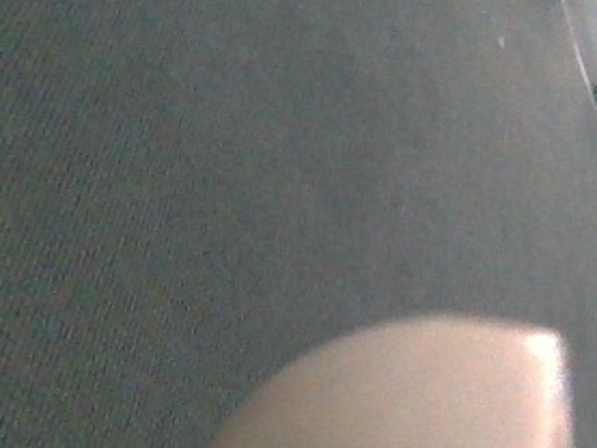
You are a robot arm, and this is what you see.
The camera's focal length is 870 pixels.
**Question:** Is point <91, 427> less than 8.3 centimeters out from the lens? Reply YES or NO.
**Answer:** NO.

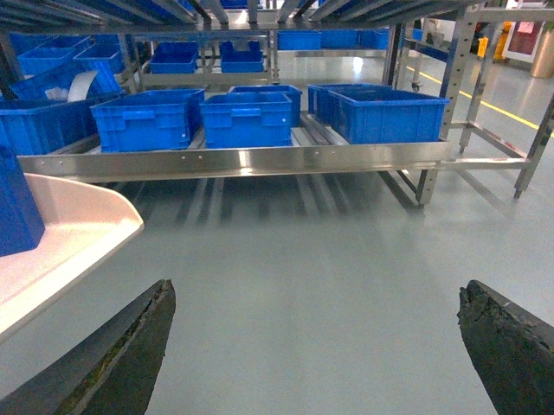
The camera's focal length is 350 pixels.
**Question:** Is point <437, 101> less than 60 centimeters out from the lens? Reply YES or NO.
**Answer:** NO.

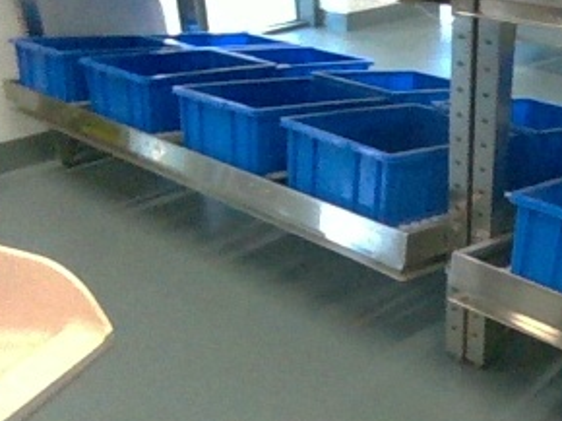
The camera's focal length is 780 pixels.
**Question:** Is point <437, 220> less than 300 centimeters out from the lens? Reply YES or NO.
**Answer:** YES.

